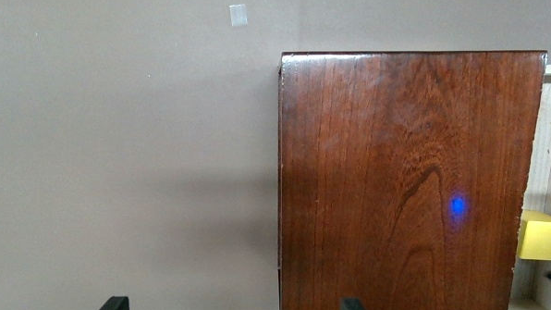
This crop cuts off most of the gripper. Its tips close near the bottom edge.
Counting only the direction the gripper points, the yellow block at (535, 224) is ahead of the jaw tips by 26.1 centimetres.
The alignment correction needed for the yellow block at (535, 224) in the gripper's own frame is 34.3 centimetres to the right and 2.5 centimetres down.
